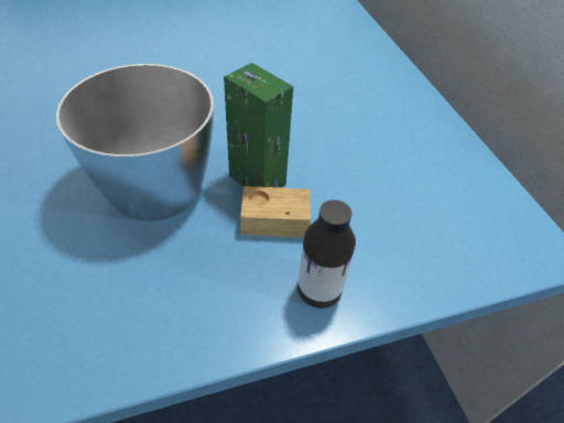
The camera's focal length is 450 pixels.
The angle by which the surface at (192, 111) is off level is 80°.
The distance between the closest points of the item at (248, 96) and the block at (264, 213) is 5mm.
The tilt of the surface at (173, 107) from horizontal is 80°.
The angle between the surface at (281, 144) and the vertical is 0°.
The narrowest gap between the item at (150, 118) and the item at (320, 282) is 153mm.
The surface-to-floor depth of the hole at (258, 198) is 7mm.
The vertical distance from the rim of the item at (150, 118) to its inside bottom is 125mm.
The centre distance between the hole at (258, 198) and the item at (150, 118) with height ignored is 147mm.
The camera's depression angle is 49°.
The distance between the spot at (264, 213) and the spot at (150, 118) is 214mm.
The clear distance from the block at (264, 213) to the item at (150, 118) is 52mm.
